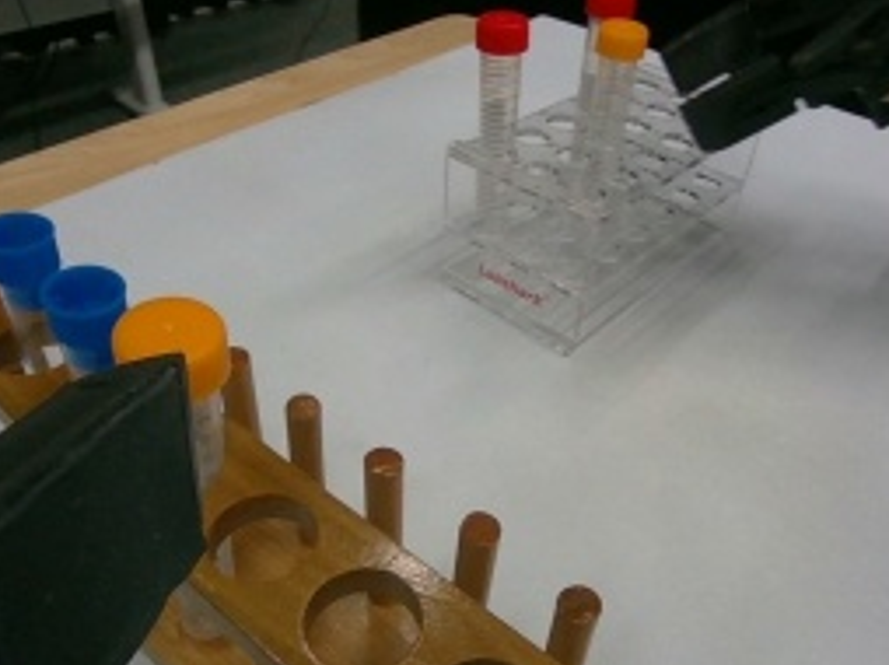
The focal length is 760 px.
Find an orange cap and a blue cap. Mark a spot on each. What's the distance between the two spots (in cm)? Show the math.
Orange cap: at (166, 327), depth ~ 14.6 cm
Blue cap: at (19, 232), depth ~ 17.7 cm
Difference in the image plane ~ 5.4 cm
Depth difference = 17.7 - 14.6 = 3.1 cm
Straight-line distance = sqrt(difference in the image plane**2 + depth difference**2) = sqrt(5.4**2 + 3.1**2) = 6.2 cm
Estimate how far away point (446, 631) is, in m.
0.147
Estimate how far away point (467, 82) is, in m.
0.561
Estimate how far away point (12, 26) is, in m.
1.544
